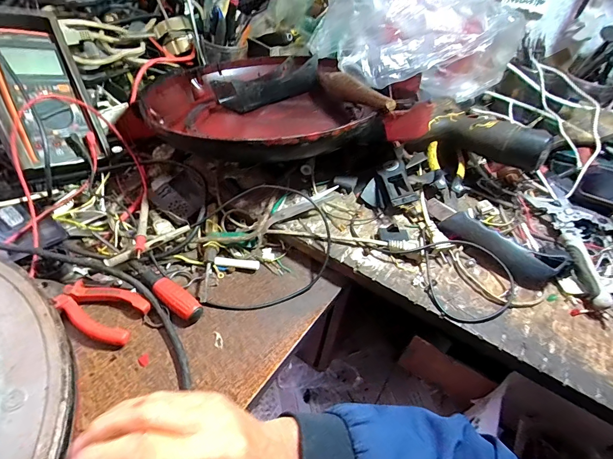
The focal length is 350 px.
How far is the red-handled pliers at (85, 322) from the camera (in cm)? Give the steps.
Edge pixels: (41, 285), (151, 309)
Physical span parallel to the image plane ~ 11.5 cm
Apparent span = sqrt((151 - 41)**2 + (309 - 285)**2) = 113 px
Distance from the camera = focal length * physical span / apparent span = 350 * 11.5 / 113 = 35.6 cm
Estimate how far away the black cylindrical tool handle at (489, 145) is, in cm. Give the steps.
Edge pixels: (434, 119), (548, 155)
Physical span parallel to the image plane ~ 16.0 cm
Apparent span = sqrt((548 - 434)**2 + (155 - 119)**2) = 120 px
Distance from the camera = focal length * physical span / apparent span = 350 * 16.0 / 120 = 46.7 cm
